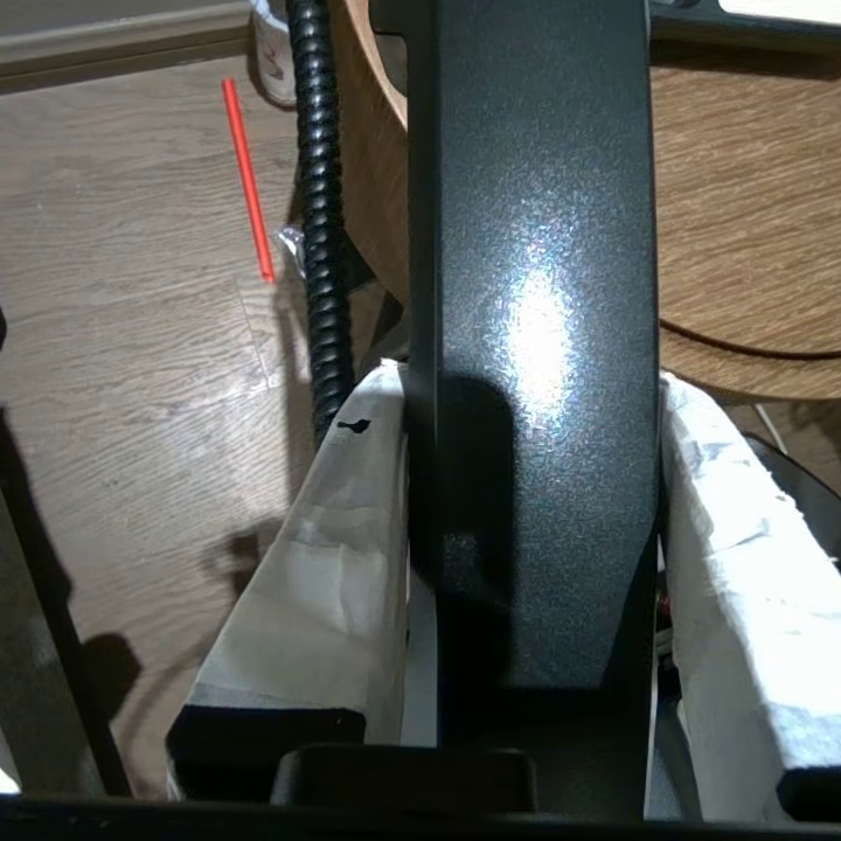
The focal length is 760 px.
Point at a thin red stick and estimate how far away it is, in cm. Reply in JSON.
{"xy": [248, 176], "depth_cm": 84.6}
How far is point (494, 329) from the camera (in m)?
0.099
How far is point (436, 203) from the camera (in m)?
0.099
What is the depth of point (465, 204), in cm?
10.0
